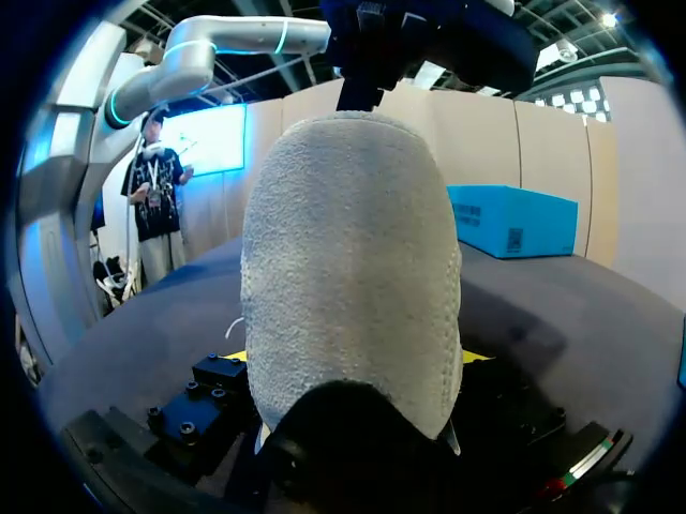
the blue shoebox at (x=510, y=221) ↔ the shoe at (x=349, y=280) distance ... 42 centimetres.
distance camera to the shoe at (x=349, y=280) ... 6 centimetres.
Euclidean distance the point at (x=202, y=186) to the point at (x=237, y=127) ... 63 centimetres.
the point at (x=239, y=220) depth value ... 180 centimetres.
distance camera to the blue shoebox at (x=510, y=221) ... 35 centimetres.
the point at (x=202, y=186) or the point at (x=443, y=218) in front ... The point at (x=443, y=218).
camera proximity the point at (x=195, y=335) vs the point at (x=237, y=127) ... The point at (x=195, y=335).
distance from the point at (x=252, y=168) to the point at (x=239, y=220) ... 47 centimetres.
